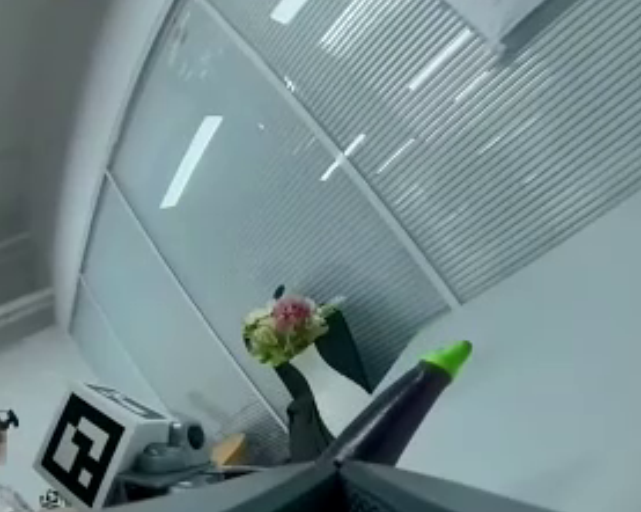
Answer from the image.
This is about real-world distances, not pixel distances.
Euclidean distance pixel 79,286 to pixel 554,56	3.40 m
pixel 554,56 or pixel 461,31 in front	pixel 554,56
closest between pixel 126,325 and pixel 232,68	pixel 232,68
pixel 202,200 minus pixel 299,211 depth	0.28 m
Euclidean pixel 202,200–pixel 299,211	0.55 m
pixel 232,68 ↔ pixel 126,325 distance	1.96 m
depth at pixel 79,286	2.72 m
